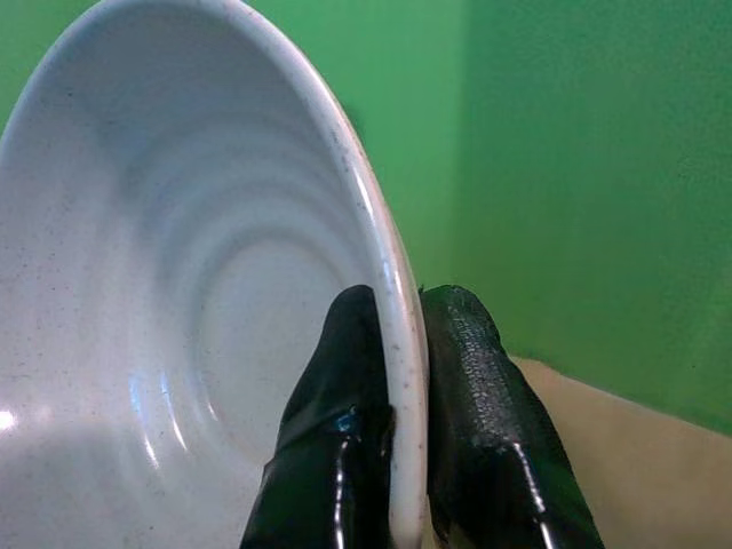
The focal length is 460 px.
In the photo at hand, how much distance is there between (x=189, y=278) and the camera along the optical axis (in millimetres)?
148

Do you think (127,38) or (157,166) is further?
(157,166)

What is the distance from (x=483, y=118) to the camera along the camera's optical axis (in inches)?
12.13

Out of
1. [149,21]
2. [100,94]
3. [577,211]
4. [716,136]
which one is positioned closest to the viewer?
[149,21]

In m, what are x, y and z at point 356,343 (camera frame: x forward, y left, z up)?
(0.068, 0.001, -0.011)

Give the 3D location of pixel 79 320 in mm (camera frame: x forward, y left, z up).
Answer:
(152, 95, -17)

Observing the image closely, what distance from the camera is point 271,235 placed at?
0.424 ft

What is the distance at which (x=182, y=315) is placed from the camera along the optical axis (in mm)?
151

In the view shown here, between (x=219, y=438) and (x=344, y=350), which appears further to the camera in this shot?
(x=219, y=438)

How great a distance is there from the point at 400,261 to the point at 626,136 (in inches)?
9.80

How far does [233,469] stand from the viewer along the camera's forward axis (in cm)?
14.0

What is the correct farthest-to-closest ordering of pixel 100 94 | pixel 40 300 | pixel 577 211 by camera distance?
pixel 577 211 > pixel 40 300 > pixel 100 94

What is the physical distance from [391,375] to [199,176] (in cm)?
10.0

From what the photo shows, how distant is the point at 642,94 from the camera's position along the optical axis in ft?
0.797

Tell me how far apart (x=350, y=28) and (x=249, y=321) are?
29.4cm

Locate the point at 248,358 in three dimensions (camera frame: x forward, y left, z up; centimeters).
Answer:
(13.9, 3.5, -2.7)

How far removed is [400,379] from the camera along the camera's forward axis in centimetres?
6.1

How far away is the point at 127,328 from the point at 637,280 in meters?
0.276

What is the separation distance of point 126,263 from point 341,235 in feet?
0.273

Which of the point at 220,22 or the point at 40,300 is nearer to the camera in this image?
the point at 220,22

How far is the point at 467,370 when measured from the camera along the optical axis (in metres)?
0.065

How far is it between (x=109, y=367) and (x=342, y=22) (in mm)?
308

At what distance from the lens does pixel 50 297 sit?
0.489 feet
